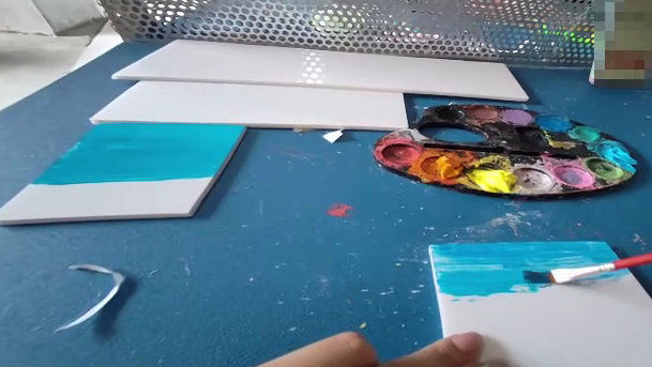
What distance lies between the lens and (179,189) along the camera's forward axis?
0.825 feet

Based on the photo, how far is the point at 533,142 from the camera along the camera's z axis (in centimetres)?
25.9

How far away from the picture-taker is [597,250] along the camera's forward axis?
0.582 feet

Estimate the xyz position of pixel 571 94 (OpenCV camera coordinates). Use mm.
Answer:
(283, -136, 333)

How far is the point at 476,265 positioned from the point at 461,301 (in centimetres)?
2.5

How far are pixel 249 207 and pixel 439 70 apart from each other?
28.8 centimetres

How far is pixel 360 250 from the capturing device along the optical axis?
0.675 feet

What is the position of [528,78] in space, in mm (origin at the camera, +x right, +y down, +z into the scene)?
(250, -174, 370)

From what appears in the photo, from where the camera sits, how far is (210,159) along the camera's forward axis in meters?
0.272

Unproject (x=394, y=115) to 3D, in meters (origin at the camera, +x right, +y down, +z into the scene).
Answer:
(0.061, -0.081, 0.305)

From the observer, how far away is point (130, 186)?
0.840ft

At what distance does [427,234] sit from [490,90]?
242 mm

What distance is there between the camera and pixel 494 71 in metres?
0.365

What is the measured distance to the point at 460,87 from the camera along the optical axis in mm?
336

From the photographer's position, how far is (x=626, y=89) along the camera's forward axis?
341mm
